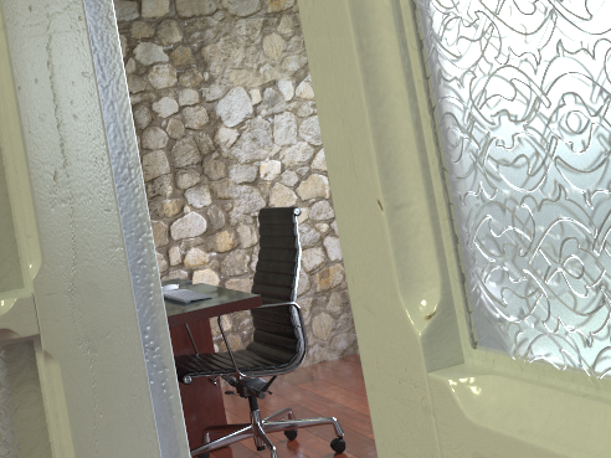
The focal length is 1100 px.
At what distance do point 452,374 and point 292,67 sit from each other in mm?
6217

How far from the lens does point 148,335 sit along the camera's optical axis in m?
0.91

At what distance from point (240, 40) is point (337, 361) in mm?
1950

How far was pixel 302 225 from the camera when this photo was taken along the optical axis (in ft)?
21.3

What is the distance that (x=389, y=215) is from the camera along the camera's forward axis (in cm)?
35

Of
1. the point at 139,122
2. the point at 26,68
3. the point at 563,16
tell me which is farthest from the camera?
the point at 139,122

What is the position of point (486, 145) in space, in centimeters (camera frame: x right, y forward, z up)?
(5, 31, 2)

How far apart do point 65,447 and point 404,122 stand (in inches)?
24.4

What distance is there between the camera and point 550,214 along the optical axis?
29 cm

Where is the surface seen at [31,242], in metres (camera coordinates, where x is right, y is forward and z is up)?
(-0.22, 0.88, -0.01)

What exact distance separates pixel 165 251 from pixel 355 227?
5904 millimetres

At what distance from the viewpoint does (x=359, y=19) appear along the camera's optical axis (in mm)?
346

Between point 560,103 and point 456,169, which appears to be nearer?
point 560,103

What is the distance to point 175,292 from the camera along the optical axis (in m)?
4.69

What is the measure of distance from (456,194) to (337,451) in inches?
172

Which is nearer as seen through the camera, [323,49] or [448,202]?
[448,202]

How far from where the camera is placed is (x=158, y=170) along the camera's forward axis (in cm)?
620

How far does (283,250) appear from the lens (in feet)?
15.1

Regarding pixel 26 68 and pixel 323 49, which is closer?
pixel 323 49

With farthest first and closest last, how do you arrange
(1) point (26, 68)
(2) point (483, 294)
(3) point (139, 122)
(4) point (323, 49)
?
(3) point (139, 122) → (1) point (26, 68) → (4) point (323, 49) → (2) point (483, 294)

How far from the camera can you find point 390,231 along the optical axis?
13.8 inches

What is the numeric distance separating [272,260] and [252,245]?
5.56ft

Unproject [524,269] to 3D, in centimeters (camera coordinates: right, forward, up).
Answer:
(6, 31, -1)
